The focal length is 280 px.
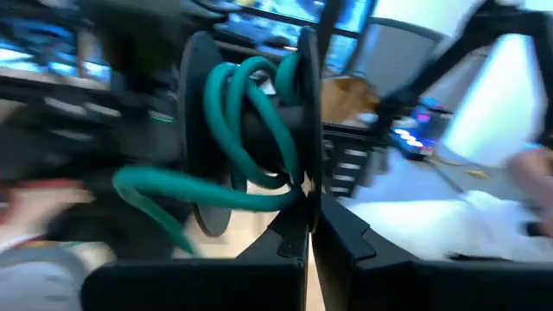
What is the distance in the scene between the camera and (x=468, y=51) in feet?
1.965

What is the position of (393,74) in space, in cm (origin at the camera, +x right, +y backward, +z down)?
(55.9, -136.1, -41.0)

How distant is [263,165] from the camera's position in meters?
0.112

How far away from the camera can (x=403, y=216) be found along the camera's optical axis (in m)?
0.683

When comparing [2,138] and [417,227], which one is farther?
[417,227]

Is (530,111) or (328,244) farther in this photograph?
(530,111)

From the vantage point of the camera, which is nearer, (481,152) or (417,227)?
(417,227)

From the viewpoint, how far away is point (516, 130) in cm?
255.4

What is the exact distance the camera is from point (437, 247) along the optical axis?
25.31 inches

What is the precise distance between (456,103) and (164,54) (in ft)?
10.999

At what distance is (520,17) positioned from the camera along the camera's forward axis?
532 millimetres

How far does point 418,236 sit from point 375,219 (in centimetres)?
10.4

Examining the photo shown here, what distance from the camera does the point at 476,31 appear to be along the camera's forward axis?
573 millimetres

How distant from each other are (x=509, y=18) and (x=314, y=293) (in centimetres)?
62.7

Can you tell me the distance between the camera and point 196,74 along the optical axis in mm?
100

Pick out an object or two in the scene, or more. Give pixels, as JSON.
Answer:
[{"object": "cord", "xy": [251, 113]}]

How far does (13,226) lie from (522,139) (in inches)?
134.17

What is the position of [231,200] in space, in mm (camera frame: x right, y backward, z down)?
(-16, -95, 14)
